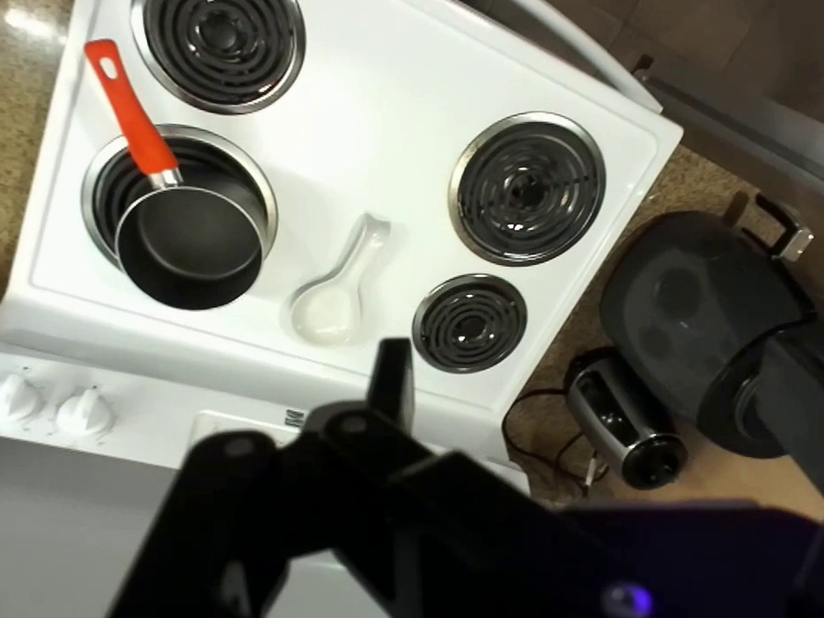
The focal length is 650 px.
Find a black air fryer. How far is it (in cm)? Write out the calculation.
Pixel: (702, 293)
Opposite edges: (657, 397), (788, 271)
Size in the image = √((788 - 657)² + (397 - 271)²) = 182 px
Actual size ≈ 26.5 cm
Distance from the camera = focal length × actual size / size in the image = 650 × 26.5 / 182 = 94.6 cm
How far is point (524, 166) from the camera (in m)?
0.946
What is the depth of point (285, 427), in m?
0.814
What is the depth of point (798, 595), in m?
0.076
